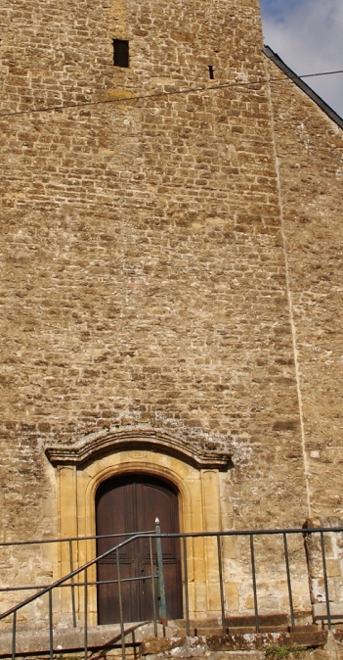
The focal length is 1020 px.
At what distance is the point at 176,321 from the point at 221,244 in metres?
1.34

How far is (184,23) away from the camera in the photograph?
48.7 ft

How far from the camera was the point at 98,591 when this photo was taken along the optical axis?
40.1 feet

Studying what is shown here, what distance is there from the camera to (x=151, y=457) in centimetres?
1271

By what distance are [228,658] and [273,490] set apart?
527 centimetres

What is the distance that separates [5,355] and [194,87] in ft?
16.1

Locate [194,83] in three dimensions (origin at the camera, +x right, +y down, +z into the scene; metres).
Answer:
(0.34, -3.56, 14.56)

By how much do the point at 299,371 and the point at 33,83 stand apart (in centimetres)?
531

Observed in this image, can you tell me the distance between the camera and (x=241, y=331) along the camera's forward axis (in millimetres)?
13479

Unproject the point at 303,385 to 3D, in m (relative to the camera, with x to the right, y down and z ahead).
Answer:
(1.71, 0.70, 13.43)

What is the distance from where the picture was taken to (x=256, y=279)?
13.8 meters

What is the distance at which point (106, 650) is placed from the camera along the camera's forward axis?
28.8 feet

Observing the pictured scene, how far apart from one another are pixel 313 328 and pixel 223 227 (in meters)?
1.81

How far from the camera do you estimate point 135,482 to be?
1280 centimetres

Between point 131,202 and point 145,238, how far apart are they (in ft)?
1.77

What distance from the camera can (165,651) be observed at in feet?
25.4

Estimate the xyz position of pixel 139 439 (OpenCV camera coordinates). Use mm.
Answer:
(-392, 1304, 12610)

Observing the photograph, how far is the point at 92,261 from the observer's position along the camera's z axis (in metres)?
13.2
